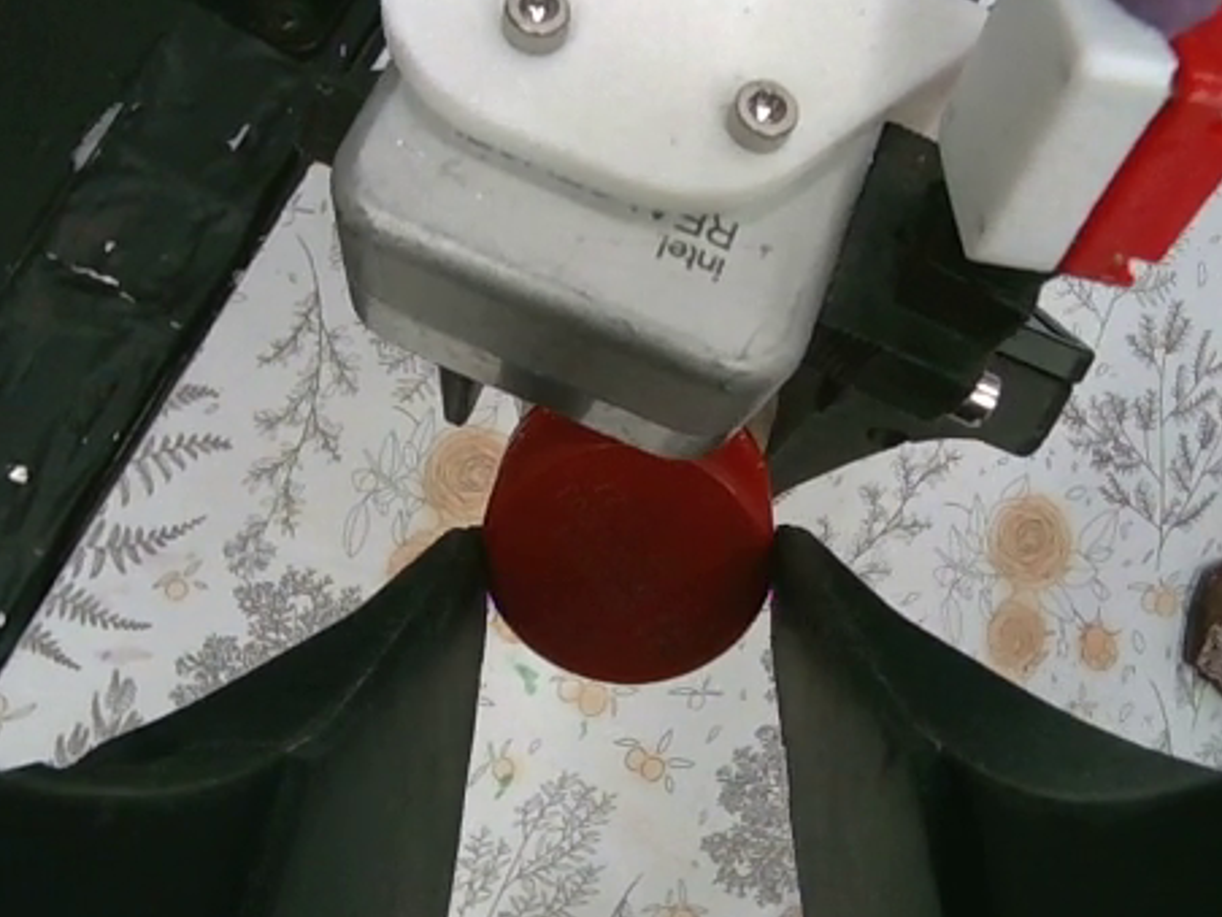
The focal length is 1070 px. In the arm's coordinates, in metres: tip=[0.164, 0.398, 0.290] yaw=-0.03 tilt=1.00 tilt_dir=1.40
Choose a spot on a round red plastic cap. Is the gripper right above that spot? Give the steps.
Round red plastic cap: pixel (628, 555)
Spot straight below the gripper: (629, 554)
Error right in the image: about -0.002 m
Error up in the image: about 0.000 m
Image right, in the arm's axes = (cos(yaw), sin(yaw)) = (cos(-0.03), sin(-0.03)) = (1.000, -0.030)
Image up, in the arm's axes = (-sin(yaw), cos(yaw)) = (0.030, 1.000)
Move = error right * image right + error up * image up = -0.002 * (1.000, -0.030) + 0.000 * (0.030, 1.000) = (-0.002, 0.000) m
Target = tip + move = (0.164, 0.398) + (-0.002, 0.000) = (0.162, 0.398) m
Length of the move = sqrt((-0.002)^2 + 0.000^2) = 0.002 m
Lined up (within 0.02 m)? 0.002 < 0.02, so yes
